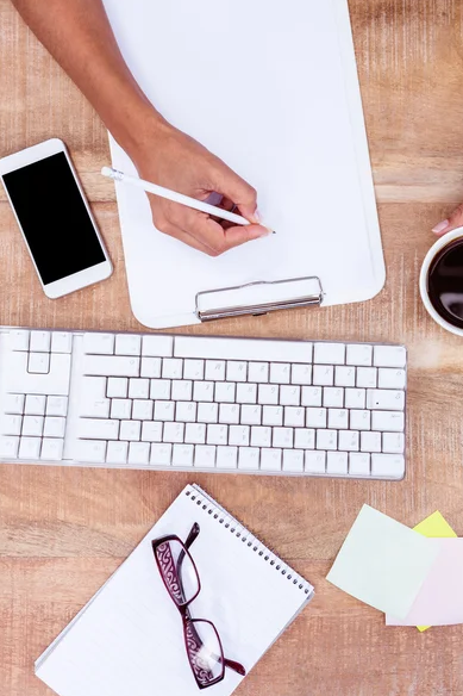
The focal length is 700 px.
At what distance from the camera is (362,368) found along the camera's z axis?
0.82 metres

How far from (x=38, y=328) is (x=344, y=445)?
1.27ft

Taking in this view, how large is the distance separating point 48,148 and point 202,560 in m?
0.53

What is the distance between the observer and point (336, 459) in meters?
0.82

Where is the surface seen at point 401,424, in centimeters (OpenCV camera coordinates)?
(20, 9, 82)

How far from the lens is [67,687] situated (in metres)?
0.82

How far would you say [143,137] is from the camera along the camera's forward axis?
0.80 meters

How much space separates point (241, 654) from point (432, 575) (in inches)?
9.8

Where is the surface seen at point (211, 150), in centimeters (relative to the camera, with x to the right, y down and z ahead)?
(-2, -23, 84)

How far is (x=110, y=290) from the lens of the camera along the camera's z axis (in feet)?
2.81

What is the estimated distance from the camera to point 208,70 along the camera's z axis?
0.84 meters

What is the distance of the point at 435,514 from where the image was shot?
845 mm

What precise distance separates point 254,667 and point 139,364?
1.28 ft

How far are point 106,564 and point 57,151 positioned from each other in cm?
50

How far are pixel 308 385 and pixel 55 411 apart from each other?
0.98ft

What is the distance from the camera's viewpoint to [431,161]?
0.86 meters

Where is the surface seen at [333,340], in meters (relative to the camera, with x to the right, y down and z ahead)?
(0.12, -0.01, 0.86)

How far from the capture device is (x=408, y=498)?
0.85 metres
